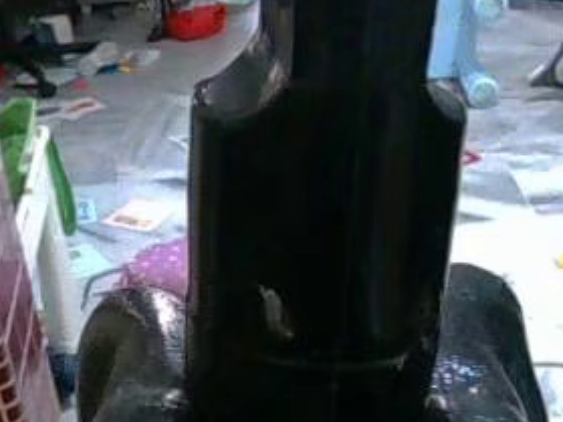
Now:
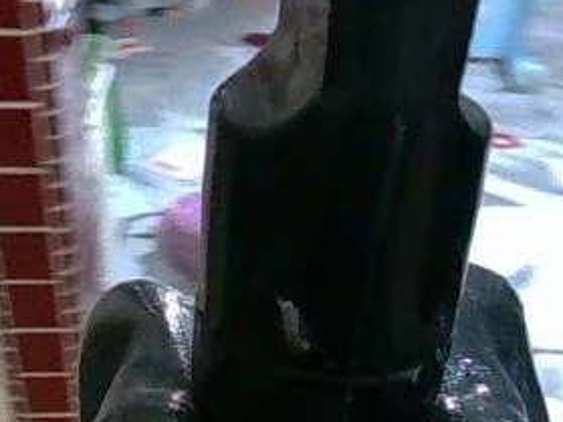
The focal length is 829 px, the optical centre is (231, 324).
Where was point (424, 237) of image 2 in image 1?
on the gripper
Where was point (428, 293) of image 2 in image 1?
on the gripper
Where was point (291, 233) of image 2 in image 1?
on the gripper
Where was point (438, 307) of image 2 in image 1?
on the gripper
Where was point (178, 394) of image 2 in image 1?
on the gripper
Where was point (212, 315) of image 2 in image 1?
on the gripper
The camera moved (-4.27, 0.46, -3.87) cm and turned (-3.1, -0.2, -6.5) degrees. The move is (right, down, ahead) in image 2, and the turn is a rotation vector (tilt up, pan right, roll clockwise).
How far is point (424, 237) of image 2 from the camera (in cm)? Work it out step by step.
In image 1: it moves with the camera, so can't triangulate
Depth by eye ≈ 6.3 cm
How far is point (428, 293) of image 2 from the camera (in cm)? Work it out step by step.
In image 1: it moves with the camera, so can't triangulate
Depth by eye ≈ 6.6 cm
